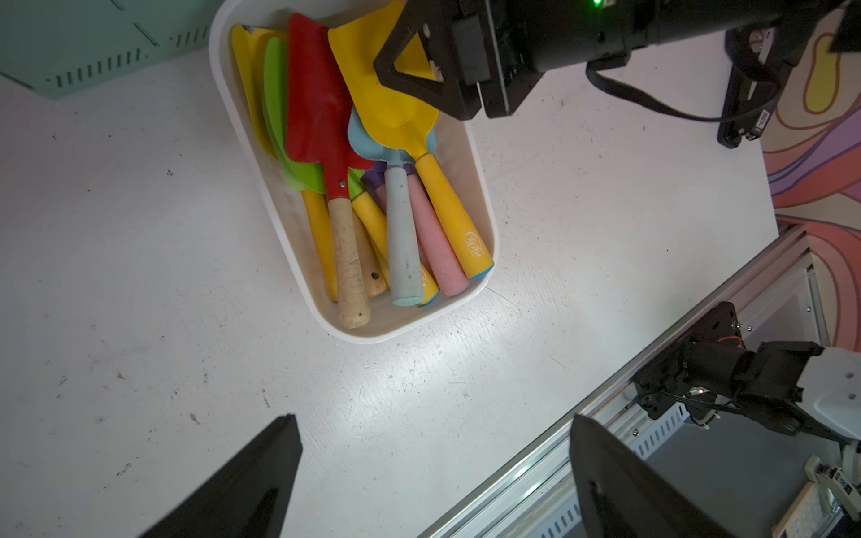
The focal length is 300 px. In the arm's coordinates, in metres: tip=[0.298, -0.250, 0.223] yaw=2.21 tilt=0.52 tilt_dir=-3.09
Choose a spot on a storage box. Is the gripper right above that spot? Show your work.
Storage box: at (393, 320)
Where the gripper would land: (374, 323)
Offset right in the picture ≈ 0.016 m
Offset up in the picture ≈ 0.001 m
Picture right, in the arm's axes = (cos(yaw), sin(yaw)) = (cos(2.21), sin(2.21)) = (-0.597, 0.803)
Picture up, in the arm's axes = (-sin(yaw), cos(yaw)) = (-0.803, -0.597)
Move = offset right × picture right + offset up × picture up = 0.016 × (-0.597, 0.803) + 0.001 × (-0.803, -0.597) = (-0.010, 0.012) m
Goal = tip + move = (0.298, -0.250) + (-0.010, 0.012) = (0.288, -0.238) m
Length of the move = √((-0.010)² + 0.012²) = 0.016 m
Lined up (within 0.02 m)? 0.016 < 0.02, so yes
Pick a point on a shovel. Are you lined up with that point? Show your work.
Shovel: at (318, 97)
Where the gripper would land: (374, 323)
Offset right in the picture ≈ -0.039 m
Offset up in the picture ≈ 0.157 m
Picture right, in the arm's axes = (cos(yaw), sin(yaw)) = (cos(2.21), sin(2.21)) = (-0.597, 0.803)
Picture up, in the arm's axes = (-sin(yaw), cos(yaw)) = (-0.803, -0.597)
Move = offset right × picture right + offset up × picture up = -0.039 × (-0.597, 0.803) + 0.157 × (-0.803, -0.597) = (-0.103, -0.125) m
Goal = tip + move = (0.298, -0.250) + (-0.103, -0.125) = (0.195, -0.375) m
Length of the move = √((-0.103)² + (-0.125)²) = 0.162 m
Lined up (within 0.02 m)? 0.162 ≥ 0.02, so no
